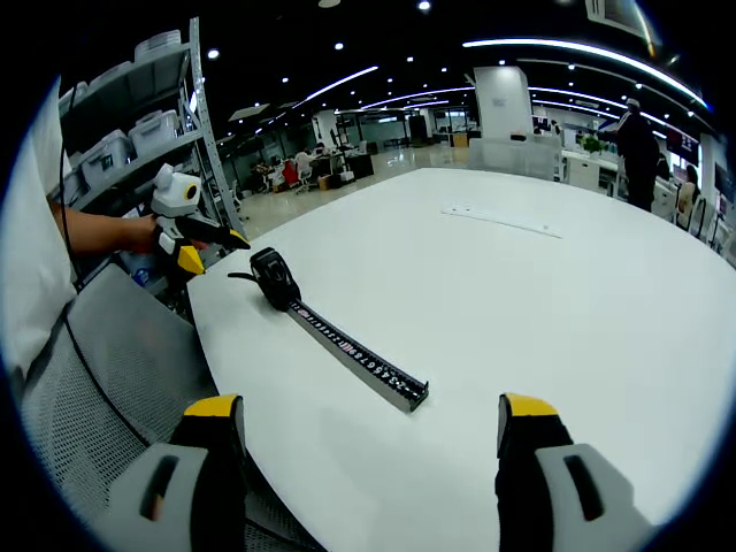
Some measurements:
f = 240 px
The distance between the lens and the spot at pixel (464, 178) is 0.84 m.
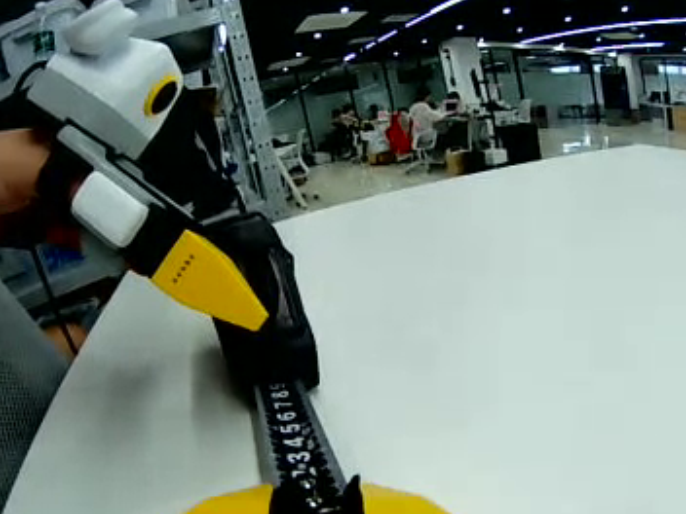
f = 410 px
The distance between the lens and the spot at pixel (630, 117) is 5.23 m.
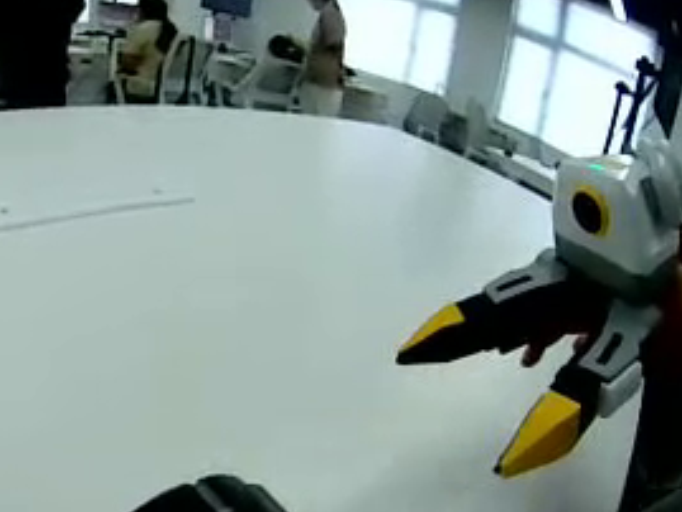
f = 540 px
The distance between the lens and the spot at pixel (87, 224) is 0.50 m.
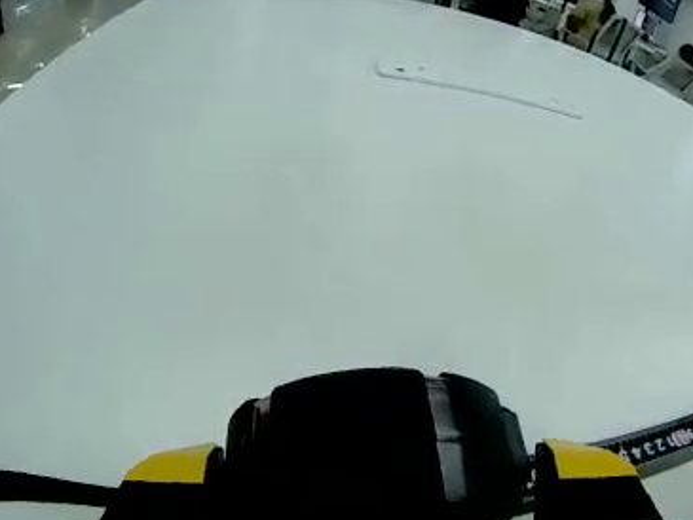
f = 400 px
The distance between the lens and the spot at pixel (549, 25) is 2.78 m.
